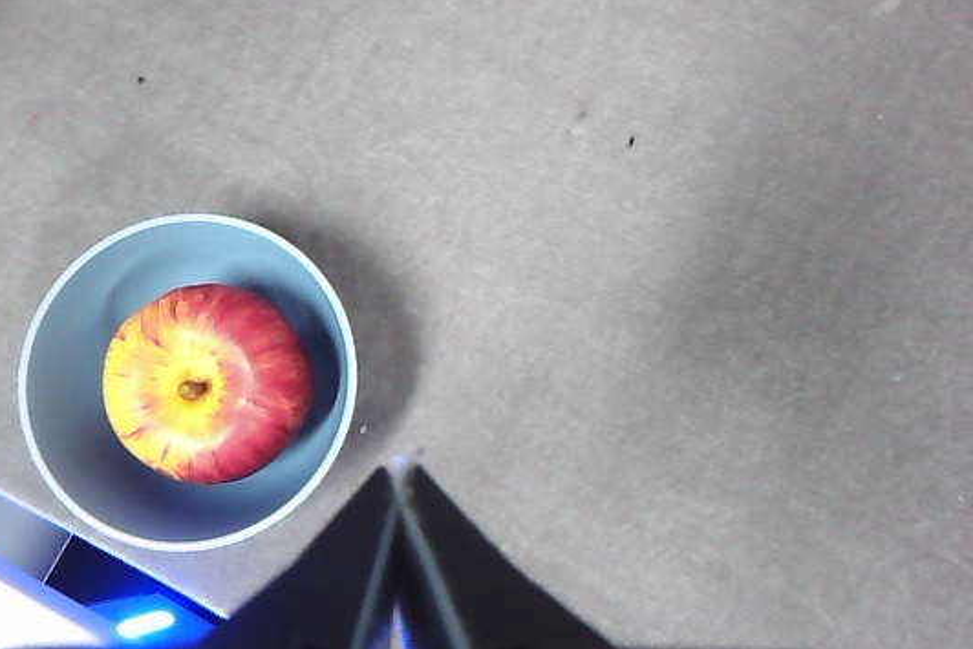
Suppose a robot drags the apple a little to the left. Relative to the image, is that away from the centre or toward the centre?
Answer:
Away from the centre
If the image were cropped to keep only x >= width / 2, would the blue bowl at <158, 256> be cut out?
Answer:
Yes
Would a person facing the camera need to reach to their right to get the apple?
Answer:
Yes
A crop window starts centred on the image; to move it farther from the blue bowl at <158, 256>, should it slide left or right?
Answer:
Right
